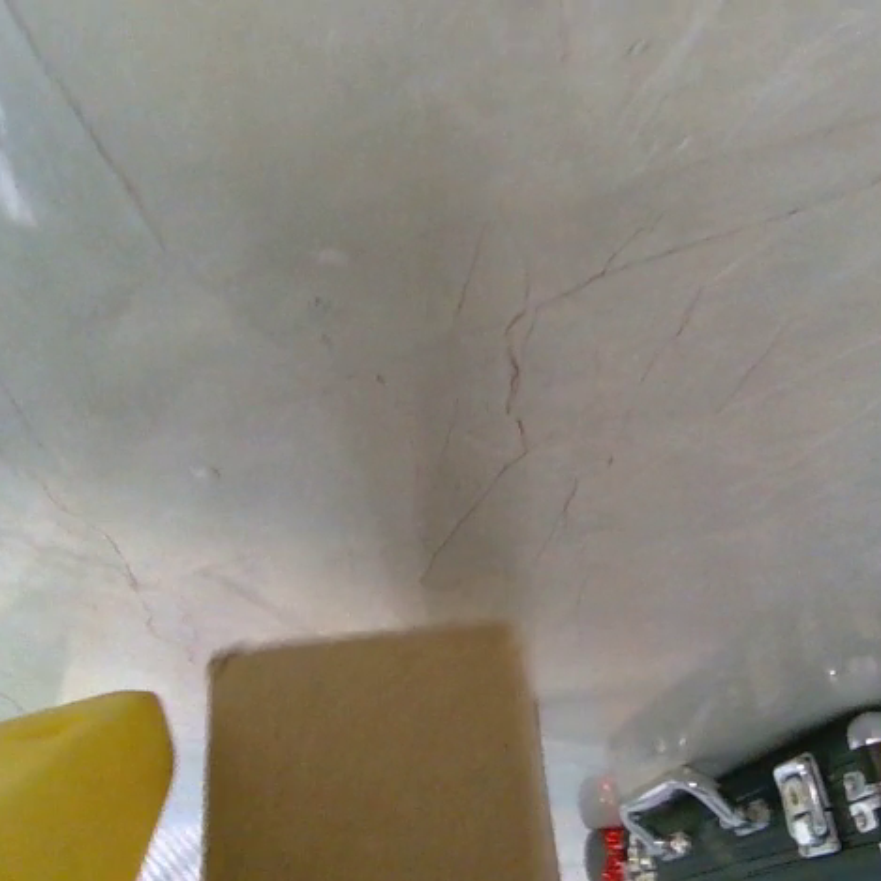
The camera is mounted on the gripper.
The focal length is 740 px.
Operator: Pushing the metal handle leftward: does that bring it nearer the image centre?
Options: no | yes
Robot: yes
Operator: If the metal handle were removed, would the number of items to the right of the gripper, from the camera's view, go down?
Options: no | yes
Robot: yes
